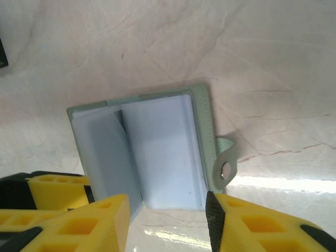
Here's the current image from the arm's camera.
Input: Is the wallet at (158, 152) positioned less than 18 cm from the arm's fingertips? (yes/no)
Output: yes
